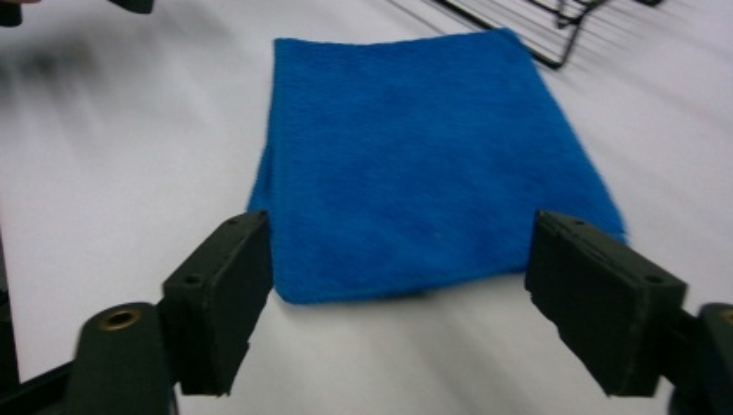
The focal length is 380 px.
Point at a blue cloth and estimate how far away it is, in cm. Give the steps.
Location: (424, 149)
Endpoints: (257, 174), (581, 150)
Size in the image = √((581 − 257)² + (174 − 150)²) = 325 px
Actual size ≈ 15.6 cm
Depth = focal length × actual size / size in the image = 380 × 15.6 / 325 = 18.2 cm
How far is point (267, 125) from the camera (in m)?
0.22
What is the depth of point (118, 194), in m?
0.20
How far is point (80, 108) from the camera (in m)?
0.25
